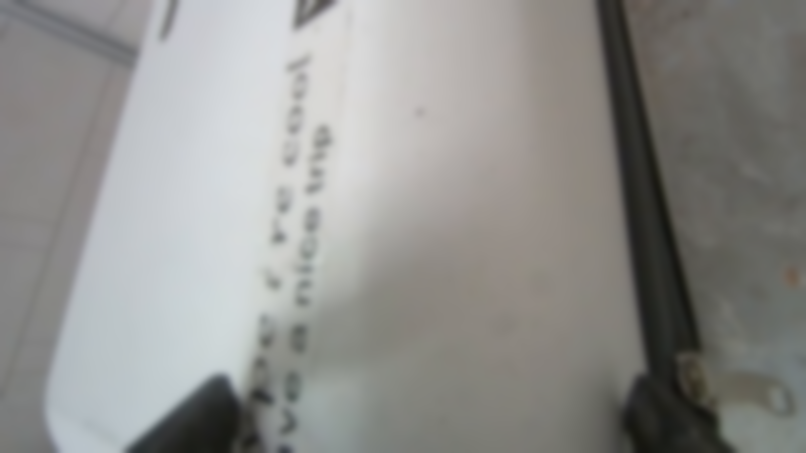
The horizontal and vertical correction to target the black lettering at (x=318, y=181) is 24 millimetres left and 41 millimetres up.
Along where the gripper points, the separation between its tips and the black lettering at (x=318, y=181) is 26 millimetres.
